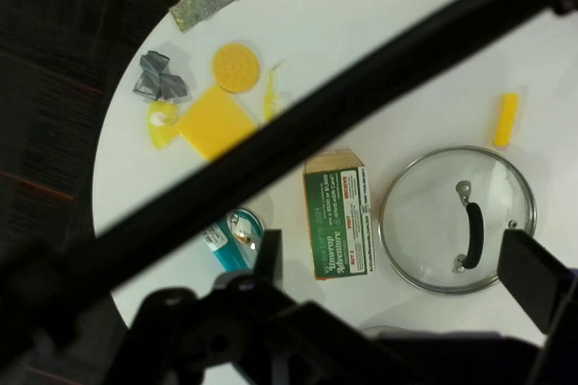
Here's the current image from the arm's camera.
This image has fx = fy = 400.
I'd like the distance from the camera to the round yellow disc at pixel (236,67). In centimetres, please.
Looks like 41 cm.
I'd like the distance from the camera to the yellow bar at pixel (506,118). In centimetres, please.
Looks like 41 cm.
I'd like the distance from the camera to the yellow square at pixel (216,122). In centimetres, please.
Looks like 42 cm.
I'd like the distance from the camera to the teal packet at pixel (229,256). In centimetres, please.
Looks like 43 cm.
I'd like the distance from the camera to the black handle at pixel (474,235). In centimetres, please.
Looks like 38 cm.
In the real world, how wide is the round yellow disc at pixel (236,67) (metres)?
About 0.05 m across.
